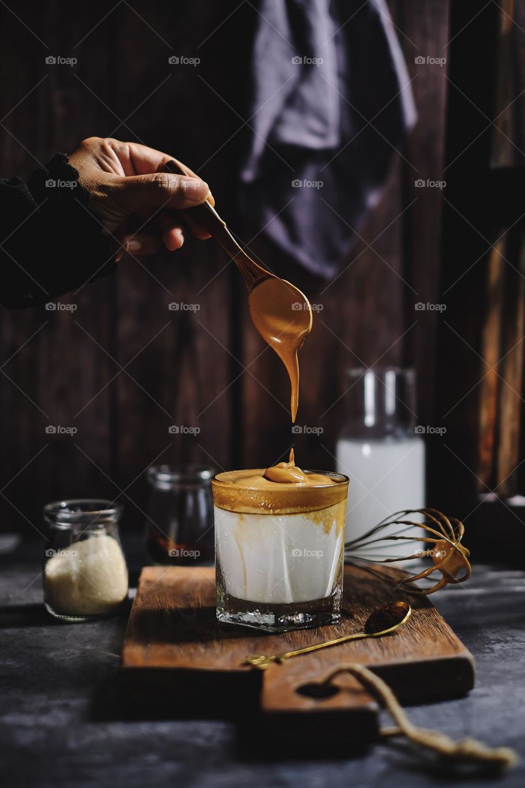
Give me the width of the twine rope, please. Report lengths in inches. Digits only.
0.4
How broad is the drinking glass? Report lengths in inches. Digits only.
3.1
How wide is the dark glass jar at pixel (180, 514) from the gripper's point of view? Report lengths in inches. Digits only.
2.0
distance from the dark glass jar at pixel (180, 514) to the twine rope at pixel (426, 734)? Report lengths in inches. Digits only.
13.8
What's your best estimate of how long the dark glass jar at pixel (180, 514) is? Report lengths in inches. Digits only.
3.1
